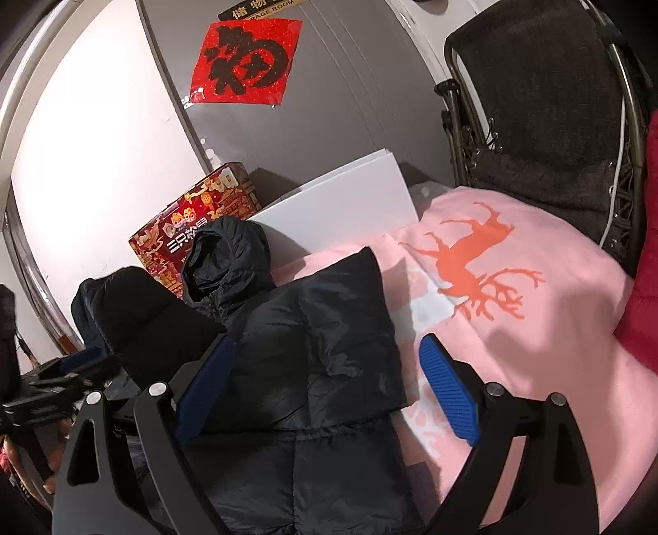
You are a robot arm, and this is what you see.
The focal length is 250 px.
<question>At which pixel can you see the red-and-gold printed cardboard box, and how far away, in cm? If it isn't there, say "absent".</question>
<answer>(185, 231), 58 centimetres</answer>
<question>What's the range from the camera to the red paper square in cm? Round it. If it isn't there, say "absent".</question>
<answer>I'd say 56 centimetres.</answer>
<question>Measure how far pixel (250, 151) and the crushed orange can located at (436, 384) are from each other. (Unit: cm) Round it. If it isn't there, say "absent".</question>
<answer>absent</answer>
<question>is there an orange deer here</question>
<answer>yes</answer>
